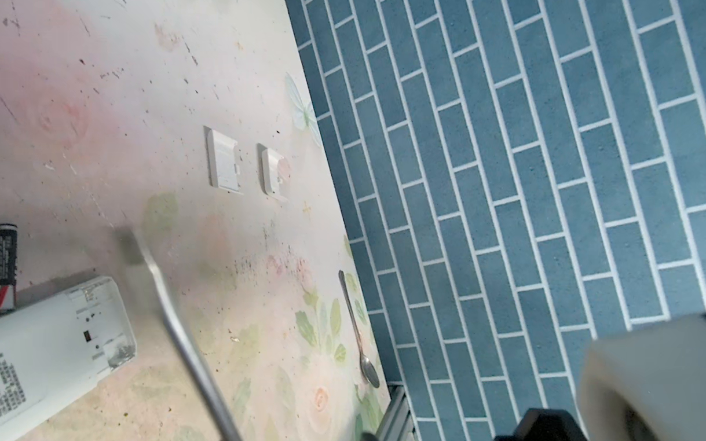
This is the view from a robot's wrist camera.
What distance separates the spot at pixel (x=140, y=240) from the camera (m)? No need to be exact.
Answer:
0.27
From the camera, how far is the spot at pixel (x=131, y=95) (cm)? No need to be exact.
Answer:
29
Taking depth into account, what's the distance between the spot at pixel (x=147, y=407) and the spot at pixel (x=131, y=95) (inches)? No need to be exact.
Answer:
9
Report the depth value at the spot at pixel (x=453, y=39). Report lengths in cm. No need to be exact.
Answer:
62
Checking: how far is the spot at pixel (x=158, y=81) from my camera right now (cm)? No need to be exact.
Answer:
32
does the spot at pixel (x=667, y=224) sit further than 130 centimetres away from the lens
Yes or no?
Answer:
No
